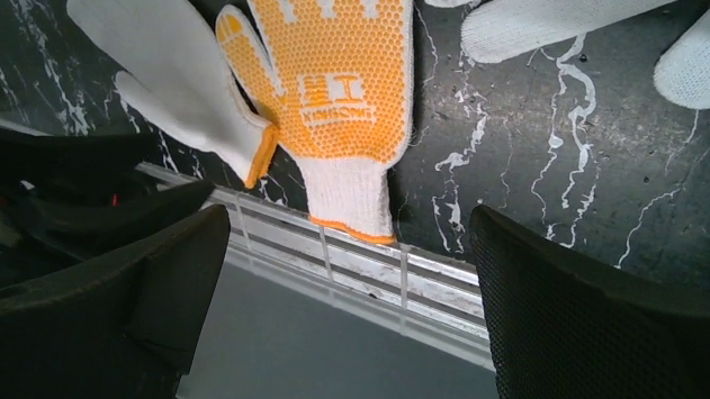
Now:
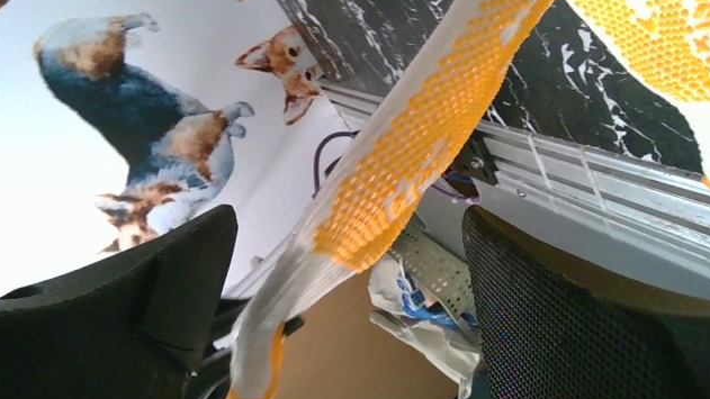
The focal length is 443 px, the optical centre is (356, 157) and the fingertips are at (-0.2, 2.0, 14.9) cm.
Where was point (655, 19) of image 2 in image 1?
[285, 97]
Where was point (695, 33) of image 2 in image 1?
[304, 109]
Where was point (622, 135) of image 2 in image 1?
[265, 183]
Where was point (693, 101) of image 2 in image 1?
[303, 156]
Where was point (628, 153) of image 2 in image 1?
[268, 198]
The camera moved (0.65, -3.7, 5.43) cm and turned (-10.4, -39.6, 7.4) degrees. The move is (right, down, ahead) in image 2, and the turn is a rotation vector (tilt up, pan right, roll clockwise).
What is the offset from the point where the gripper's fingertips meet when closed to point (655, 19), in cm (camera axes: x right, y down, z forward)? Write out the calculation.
In image 1: (285, 97)
Lens distortion: too large to triangulate
Depth ≈ 19.4 cm
Right of the camera ≈ 13.3 cm
Down from the camera ≈ -6.1 cm
From the fingertips = (right, down, depth) − fingertips = (13.3, -6.1, 19.4) − (-0.2, 2.0, 14.9) = (13.5, -8.1, 4.5) cm
Would the fingertips close on that exact spot? no
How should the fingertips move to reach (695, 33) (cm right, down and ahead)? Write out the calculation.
In image 1: (304, 109)
Lens distortion: too large to triangulate
Depth ≈ 17.9 cm
Right of the camera ≈ 13.9 cm
Down from the camera ≈ -5.1 cm
From the fingertips = (right, down, depth) − fingertips = (13.9, -5.1, 17.9) − (-0.2, 2.0, 14.9) = (14.1, -7.1, 3.0) cm
Would the fingertips close on that exact spot? no
